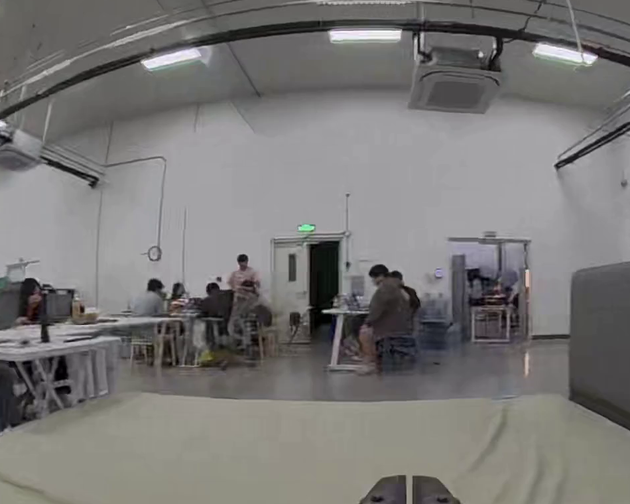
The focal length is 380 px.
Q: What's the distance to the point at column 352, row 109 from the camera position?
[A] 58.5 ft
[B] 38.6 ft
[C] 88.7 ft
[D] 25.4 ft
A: D
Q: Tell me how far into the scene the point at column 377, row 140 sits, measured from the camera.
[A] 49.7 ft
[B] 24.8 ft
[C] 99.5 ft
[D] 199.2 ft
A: B
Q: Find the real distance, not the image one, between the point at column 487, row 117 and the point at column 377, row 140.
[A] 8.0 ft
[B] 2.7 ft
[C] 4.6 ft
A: A
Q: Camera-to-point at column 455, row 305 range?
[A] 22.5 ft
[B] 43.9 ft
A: A
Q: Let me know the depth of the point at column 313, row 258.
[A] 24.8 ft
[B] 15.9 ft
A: A
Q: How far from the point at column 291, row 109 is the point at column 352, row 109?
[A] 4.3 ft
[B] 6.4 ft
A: A
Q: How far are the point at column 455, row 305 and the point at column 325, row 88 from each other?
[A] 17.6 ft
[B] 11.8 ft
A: A
